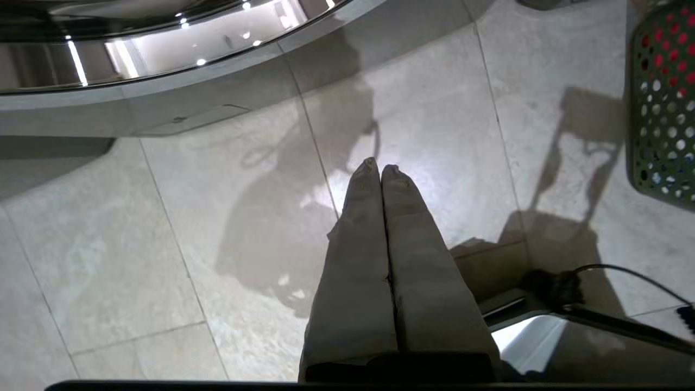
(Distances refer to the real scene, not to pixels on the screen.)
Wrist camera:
From point column 499, row 279 to point column 537, row 310 it is 23.0 centimeters.
From point column 515, row 319 to point column 545, row 270 it is 26.4 centimeters.
For point column 537, row 310 versus point column 545, row 270, closer to the camera is point column 537, row 310.
The camera is separated from point column 515, row 319 by 47.0 centimeters.
